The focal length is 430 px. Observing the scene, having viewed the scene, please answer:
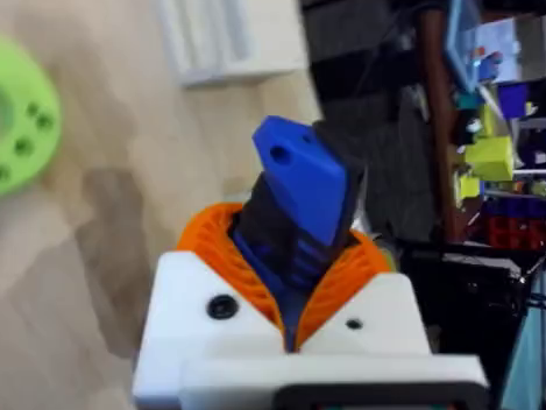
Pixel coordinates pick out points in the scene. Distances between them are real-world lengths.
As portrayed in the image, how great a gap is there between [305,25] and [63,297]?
2015 millimetres

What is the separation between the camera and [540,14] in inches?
53.11

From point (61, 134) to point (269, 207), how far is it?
0.522 feet

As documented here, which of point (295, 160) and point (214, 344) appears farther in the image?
point (295, 160)

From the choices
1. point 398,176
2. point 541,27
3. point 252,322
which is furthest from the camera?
point 398,176

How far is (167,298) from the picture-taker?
144 mm

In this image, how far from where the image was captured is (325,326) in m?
0.140

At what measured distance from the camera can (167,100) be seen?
0.316 m

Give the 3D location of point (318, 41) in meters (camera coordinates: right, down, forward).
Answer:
(0.229, -0.826, 2.128)

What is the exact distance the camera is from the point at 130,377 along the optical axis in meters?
0.299

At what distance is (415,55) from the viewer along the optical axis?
1240mm

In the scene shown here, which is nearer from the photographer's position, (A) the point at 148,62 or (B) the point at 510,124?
(A) the point at 148,62

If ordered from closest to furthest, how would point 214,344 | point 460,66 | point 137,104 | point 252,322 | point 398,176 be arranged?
1. point 214,344
2. point 252,322
3. point 137,104
4. point 460,66
5. point 398,176

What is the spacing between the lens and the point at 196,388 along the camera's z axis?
93 millimetres

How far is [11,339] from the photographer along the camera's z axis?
237mm

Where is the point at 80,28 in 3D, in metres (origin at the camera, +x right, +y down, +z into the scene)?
(-0.119, -0.110, 0.265)

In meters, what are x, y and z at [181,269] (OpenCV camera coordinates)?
(-0.032, 0.022, 0.149)

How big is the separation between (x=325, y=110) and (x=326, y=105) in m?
0.029

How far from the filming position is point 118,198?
0.935ft

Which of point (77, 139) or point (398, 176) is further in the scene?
point (398, 176)

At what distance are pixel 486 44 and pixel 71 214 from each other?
156.0cm

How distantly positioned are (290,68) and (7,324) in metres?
0.265

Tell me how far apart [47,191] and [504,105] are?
1.634 meters
